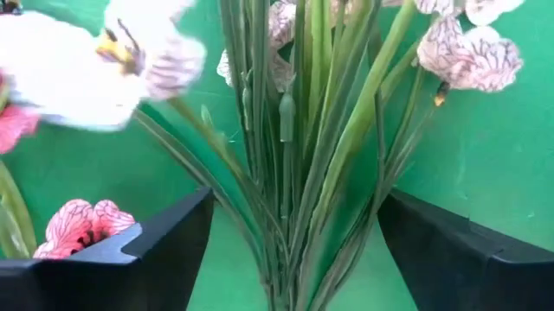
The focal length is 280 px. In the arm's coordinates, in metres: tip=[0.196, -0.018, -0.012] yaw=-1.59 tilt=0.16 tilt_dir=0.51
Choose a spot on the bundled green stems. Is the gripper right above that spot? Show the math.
Bundled green stems: pixel (303, 155)
Going straight down, the gripper lands at: (303, 200)
Error right in the picture ≈ 0.000 m
Error up in the picture ≈ 0.019 m
Picture right, in the arm's axes = (cos(yaw), sin(yaw)) = (cos(-1.59), sin(-1.59)) = (-0.019, -1.000)
Picture up, in the arm's axes = (-sin(yaw), cos(yaw)) = (1.000, -0.019)
Move = error right · picture right + error up · picture up = 0.000 · (-0.019, -1.000) + 0.019 · (1.000, -0.019) = (0.019, 0.000) m
Target = tip + move = (0.196, -0.018) + (0.019, 0.000) = (0.215, -0.018) m
Distance to move = √(0.019² + 0.000²) = 0.019 m
Lined up (within 0.02 m)? 0.019 < 0.02, so yes
